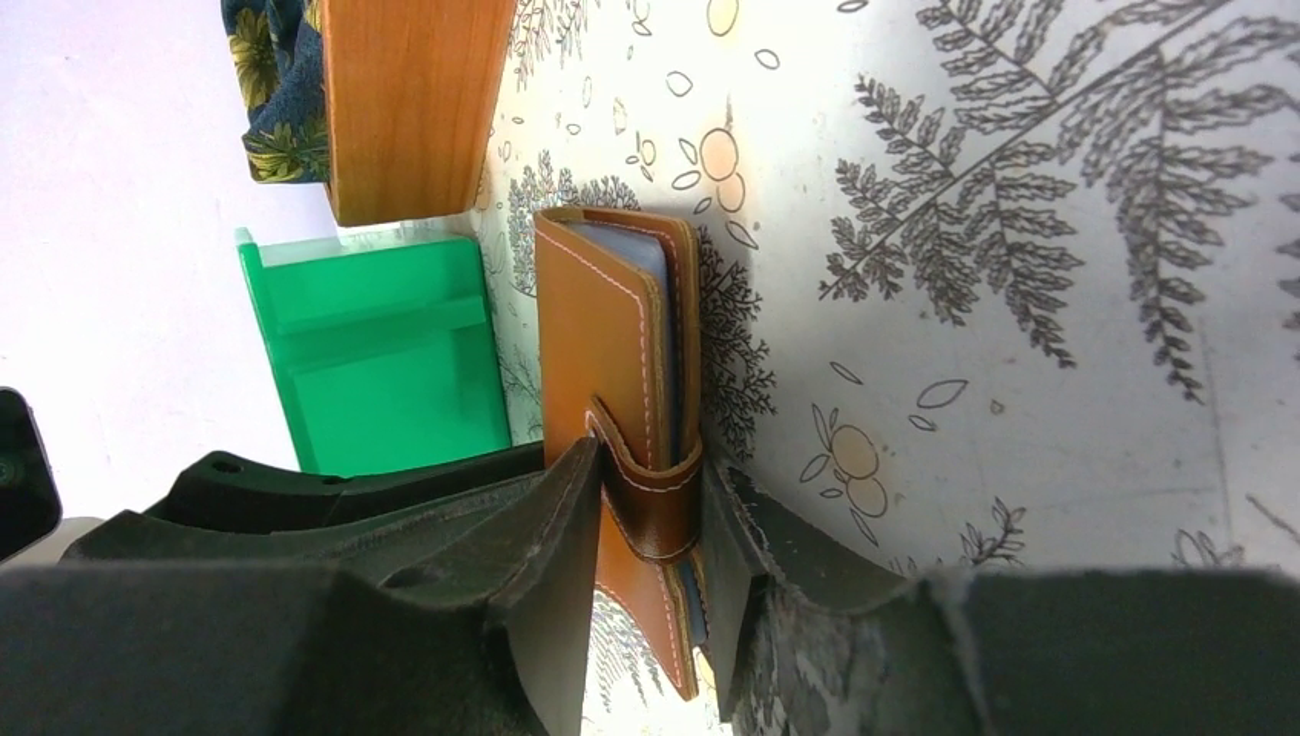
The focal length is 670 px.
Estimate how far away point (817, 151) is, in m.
0.104
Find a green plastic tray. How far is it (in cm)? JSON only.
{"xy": [371, 318], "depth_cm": 22.8}
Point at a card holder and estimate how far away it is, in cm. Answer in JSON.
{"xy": [615, 253], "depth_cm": 13.3}
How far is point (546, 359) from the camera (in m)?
0.176
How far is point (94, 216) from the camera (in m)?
0.522
